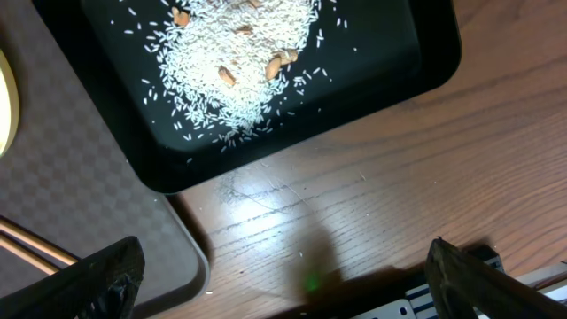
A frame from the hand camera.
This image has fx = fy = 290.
Compared with the fingertips, the black tray @ column 402, row 31 sits off to the side by 10.3 centimetres to the right.
I need to move sideways to line up with the yellow plate @ column 12, row 113, and the move is 23.8 centimetres to the left.
For the fingertips to be even with the black tray @ column 402, row 31, the arm must advance 19.6 centimetres.
Moving straight along its axis, the tool tip reaches the level of the yellow plate @ column 12, row 113 after 17.2 centimetres.
Going by the hand-eye camera, the hand must shift toward the black tray @ column 402, row 31 up.
